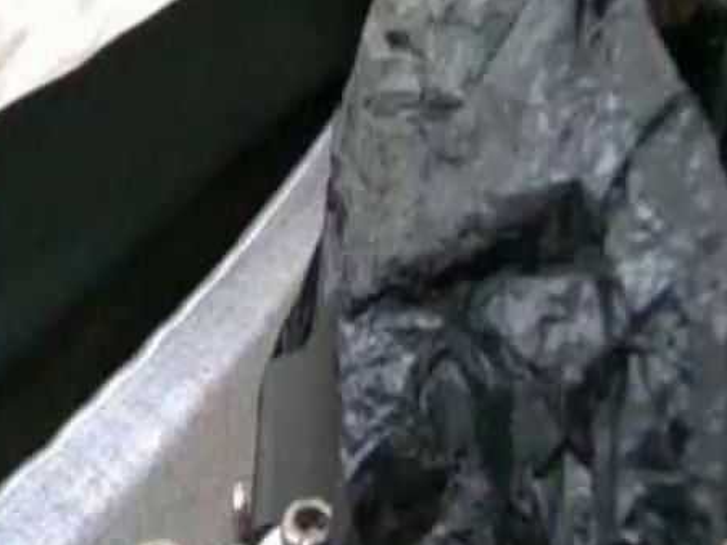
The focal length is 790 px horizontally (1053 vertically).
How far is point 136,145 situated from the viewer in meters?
0.420

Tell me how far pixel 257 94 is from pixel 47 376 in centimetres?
19.3

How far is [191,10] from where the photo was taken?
436mm

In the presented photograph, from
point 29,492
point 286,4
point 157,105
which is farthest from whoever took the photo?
point 286,4

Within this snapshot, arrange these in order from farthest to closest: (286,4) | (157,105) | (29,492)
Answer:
(286,4) > (157,105) > (29,492)

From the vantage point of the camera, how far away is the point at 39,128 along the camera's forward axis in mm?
364

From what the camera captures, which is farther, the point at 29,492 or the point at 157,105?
the point at 157,105

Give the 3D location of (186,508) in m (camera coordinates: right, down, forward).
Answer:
(-0.100, 0.099, 0.428)

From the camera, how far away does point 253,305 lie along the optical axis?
18.80 inches

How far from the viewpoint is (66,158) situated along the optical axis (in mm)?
383

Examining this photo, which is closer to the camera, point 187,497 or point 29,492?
point 29,492

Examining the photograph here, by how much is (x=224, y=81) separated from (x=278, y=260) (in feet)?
0.299

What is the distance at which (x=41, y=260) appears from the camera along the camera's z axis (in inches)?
15.03

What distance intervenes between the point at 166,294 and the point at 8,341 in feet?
0.321

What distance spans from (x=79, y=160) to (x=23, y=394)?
0.093 meters

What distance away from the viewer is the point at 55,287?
0.392 metres

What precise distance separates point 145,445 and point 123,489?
0.022m

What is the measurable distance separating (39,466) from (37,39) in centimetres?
15.6

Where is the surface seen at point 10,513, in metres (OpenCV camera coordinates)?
(-0.167, 0.085, 0.356)

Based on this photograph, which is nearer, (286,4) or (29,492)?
(29,492)

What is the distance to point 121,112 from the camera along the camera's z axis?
0.407 metres

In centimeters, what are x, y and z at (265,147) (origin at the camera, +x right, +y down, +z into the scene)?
(-6.6, -6.1, 52.2)

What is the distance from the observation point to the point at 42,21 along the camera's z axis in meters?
0.319
